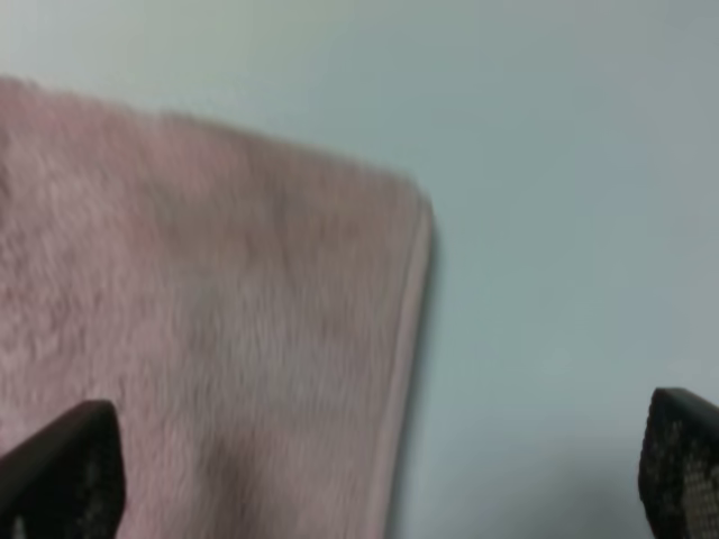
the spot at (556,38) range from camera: 23cm
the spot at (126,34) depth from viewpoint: 19cm
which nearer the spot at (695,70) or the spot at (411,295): the spot at (411,295)
